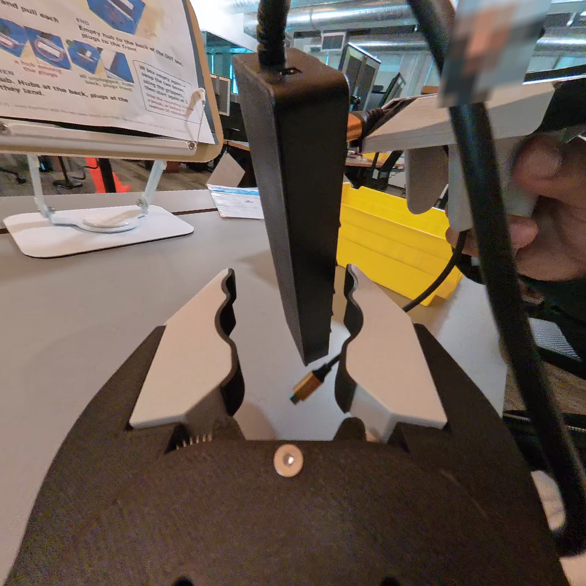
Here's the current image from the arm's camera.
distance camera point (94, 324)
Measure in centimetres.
Roughly 23.4 cm.
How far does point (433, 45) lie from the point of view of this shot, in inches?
2.1 in or so.
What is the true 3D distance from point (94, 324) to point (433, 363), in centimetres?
Approximately 28.1 cm.
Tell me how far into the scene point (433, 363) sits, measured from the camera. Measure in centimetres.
That's 7.6 cm.
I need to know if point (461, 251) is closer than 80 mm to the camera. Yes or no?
No.
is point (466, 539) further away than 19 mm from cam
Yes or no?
Yes.
